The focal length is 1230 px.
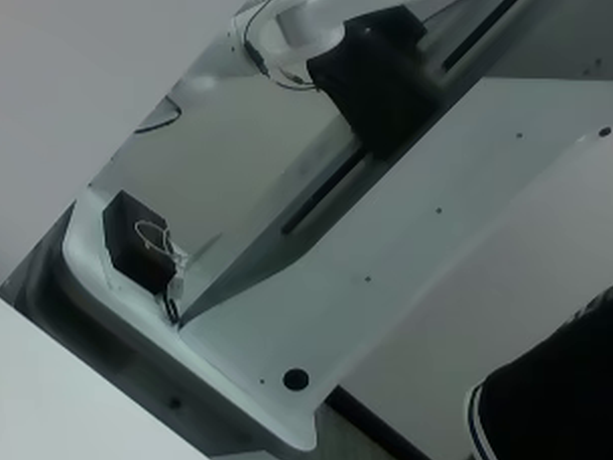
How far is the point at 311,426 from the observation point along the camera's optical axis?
2.144 meters

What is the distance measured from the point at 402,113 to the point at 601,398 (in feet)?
2.422

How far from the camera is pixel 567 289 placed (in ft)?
8.989

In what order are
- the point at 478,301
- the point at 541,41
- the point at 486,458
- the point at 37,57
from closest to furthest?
the point at 37,57 < the point at 486,458 < the point at 541,41 < the point at 478,301

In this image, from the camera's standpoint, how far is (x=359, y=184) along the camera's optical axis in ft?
6.467

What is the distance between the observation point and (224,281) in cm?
204.3

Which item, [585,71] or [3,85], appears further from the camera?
[585,71]

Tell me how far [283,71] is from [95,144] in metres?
1.204

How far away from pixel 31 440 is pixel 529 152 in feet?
4.697

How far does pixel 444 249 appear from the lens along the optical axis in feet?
6.533

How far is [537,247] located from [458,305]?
0.692 ft

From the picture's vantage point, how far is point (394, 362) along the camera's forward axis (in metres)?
2.836

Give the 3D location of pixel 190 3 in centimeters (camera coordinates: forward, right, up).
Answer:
(64.9, -6.1, 11.9)

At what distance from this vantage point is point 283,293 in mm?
2025

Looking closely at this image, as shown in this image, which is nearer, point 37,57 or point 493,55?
point 37,57

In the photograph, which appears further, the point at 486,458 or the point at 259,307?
the point at 259,307

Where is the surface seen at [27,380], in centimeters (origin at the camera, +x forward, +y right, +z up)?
(63.4, -14.7, -7.9)

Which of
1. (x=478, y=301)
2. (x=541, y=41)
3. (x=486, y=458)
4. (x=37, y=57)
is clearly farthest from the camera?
(x=478, y=301)

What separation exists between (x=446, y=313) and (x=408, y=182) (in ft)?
2.873

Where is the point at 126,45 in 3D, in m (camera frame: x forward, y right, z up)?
(0.656, -0.096, 0.098)

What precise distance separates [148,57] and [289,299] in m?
1.388

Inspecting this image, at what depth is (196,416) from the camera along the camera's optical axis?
203.6 cm

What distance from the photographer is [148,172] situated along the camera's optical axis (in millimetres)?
2607
